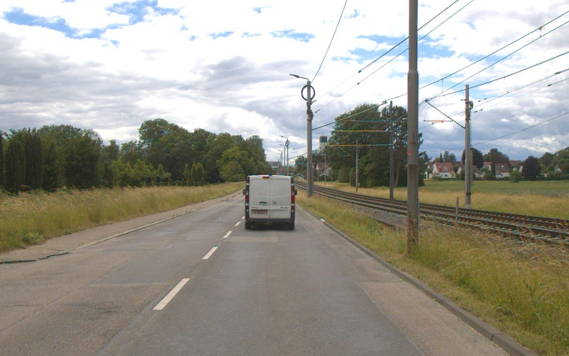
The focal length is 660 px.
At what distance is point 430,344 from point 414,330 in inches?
24.7

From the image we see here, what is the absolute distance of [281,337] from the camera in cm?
677

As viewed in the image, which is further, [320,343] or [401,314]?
[401,314]

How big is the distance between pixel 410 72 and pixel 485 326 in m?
6.93

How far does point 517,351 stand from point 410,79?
302 inches

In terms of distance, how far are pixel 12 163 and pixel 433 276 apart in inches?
1314

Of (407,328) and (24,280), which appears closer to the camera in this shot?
(407,328)

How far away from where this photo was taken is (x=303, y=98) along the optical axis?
47.0m

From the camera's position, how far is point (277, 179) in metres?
23.1

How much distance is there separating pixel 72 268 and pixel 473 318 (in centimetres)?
877

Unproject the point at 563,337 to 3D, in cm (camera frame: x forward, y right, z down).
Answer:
(647, 276, 151)

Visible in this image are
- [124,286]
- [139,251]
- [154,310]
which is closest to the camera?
[154,310]

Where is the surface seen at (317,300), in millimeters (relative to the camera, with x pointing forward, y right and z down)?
(9108, 466, 1622)

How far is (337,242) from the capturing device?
18.7 m

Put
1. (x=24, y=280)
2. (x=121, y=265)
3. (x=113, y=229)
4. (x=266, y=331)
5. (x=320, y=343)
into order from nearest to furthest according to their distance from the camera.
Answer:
(x=320, y=343), (x=266, y=331), (x=24, y=280), (x=121, y=265), (x=113, y=229)

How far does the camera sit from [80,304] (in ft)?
28.9

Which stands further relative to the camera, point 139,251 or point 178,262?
point 139,251

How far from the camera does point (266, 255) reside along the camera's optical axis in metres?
15.1

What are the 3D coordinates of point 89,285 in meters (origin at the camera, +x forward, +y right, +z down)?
(10.86, -3.23, 1.70)

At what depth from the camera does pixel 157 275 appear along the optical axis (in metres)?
11.9

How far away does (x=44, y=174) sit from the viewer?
131 ft

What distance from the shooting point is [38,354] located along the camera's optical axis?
20.0 ft

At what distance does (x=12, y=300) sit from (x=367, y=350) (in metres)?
5.56
